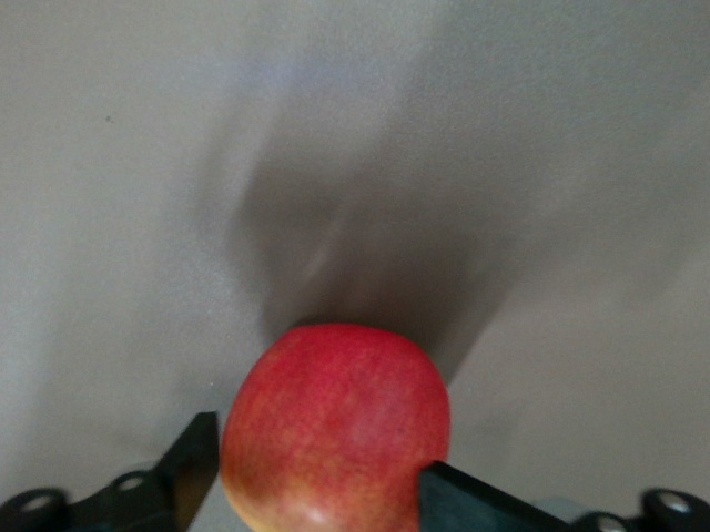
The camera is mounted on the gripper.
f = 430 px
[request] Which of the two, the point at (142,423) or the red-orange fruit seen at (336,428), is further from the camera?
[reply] Probably the point at (142,423).
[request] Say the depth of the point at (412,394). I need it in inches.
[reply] The point at (412,394) sits about 4.9 in away.
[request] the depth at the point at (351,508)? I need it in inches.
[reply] Maybe 4.3 in.
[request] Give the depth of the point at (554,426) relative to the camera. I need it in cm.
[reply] 17.8 cm or so.
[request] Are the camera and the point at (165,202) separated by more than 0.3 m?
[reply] no
